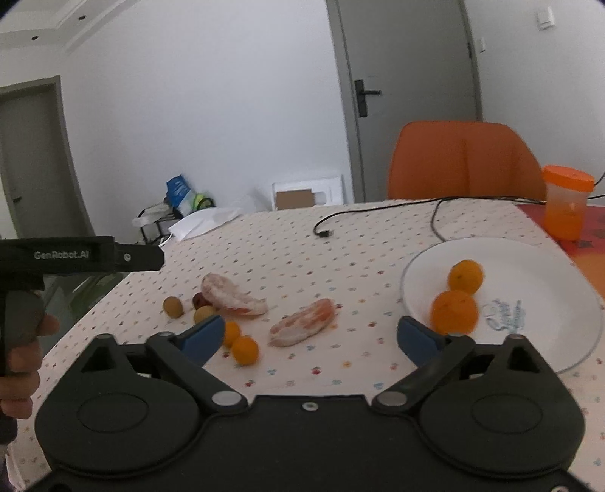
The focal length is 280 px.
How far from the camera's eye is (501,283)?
250 millimetres

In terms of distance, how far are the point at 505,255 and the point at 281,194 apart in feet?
5.250

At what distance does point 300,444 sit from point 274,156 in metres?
1.817

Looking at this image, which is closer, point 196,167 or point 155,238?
point 196,167

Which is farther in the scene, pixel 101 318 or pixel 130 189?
pixel 130 189

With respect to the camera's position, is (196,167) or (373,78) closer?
(373,78)

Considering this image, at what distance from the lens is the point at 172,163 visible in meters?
1.858

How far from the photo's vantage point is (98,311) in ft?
1.084

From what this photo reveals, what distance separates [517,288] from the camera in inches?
9.37

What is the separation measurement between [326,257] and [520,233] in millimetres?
309

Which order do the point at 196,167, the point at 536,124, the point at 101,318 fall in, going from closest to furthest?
the point at 101,318
the point at 536,124
the point at 196,167

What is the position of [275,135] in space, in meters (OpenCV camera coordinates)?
(-0.217, -0.717, 1.671)

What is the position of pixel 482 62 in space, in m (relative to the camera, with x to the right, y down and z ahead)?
(0.999, -1.085, 1.132)

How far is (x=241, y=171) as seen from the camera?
5.950ft

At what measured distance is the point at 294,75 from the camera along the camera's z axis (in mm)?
1477

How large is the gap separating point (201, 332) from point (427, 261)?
0.234 metres

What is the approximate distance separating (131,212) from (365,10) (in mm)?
2385

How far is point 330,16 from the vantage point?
4.108 ft

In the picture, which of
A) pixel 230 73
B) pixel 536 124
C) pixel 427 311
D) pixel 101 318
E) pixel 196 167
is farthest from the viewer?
pixel 196 167

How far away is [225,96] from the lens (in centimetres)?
158.9

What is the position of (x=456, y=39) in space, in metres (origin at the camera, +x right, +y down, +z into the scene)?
(0.888, -1.273, 1.174)

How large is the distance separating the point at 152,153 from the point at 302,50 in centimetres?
132.7

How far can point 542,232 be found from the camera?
0.332 metres
